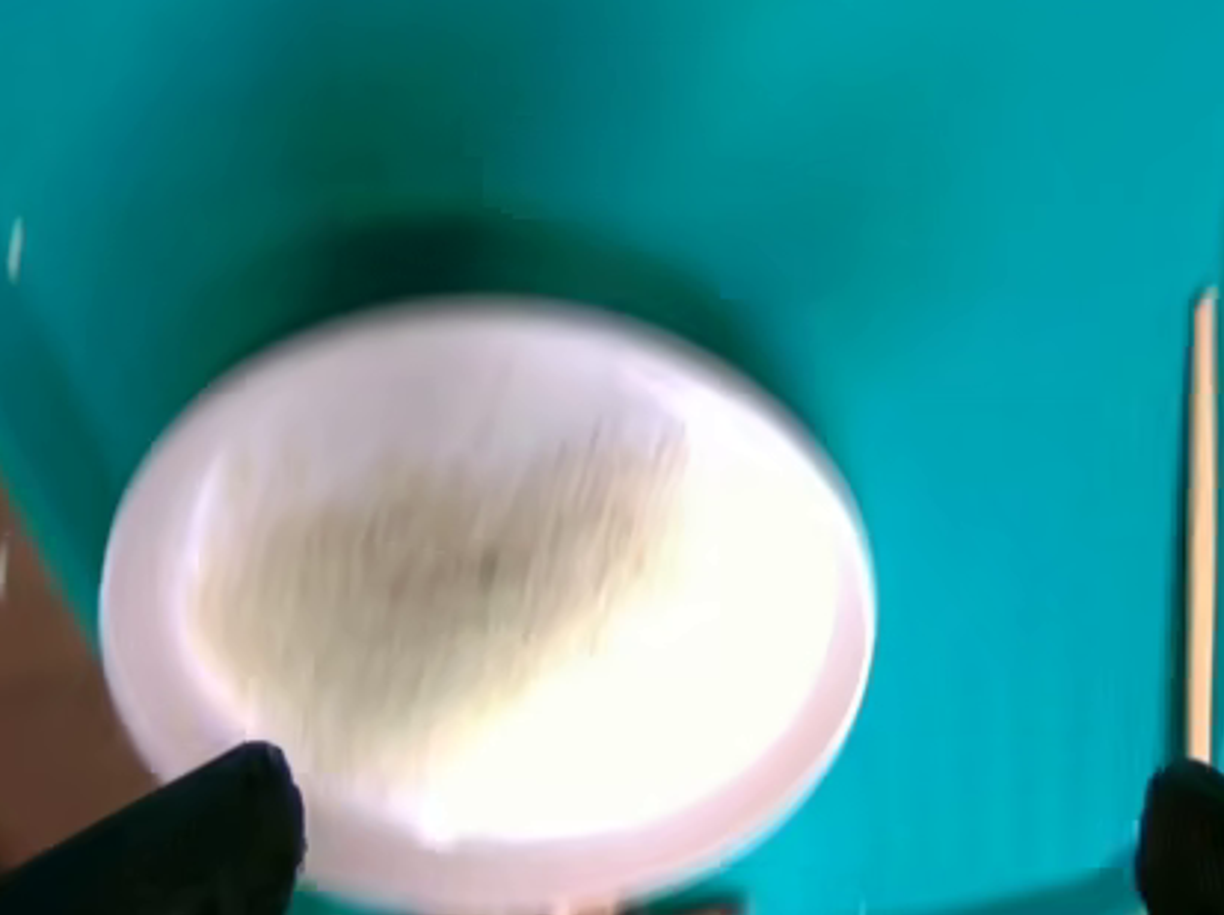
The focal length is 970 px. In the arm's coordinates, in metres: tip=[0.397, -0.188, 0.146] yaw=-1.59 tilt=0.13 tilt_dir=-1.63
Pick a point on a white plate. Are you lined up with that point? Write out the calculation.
White plate: pixel (484, 602)
Where the gripper would land: (643, 345)
Error right in the image ≈ -0.043 m
Error up in the image ≈ -0.074 m
Image right, in the arm's axes = (cos(yaw), sin(yaw)) = (cos(-1.59), sin(-1.59)) = (-0.019, -1.000)
Image up, in the arm's axes = (-sin(yaw), cos(yaw)) = (1.000, -0.019)
Move = error right × image right + error up × image up = -0.043 × (-0.019, -1.000) + (-0.074) × (1.000, -0.019) = (-0.073, 0.044) m
Goal = tip + move = (0.397, -0.188) + (-0.073, 0.044) = (0.324, -0.144) m
Length of the move = √((-0.073)² + 0.044²) = 0.085 m
Lined up (within 0.02 m)? 0.085 ≥ 0.02, so no
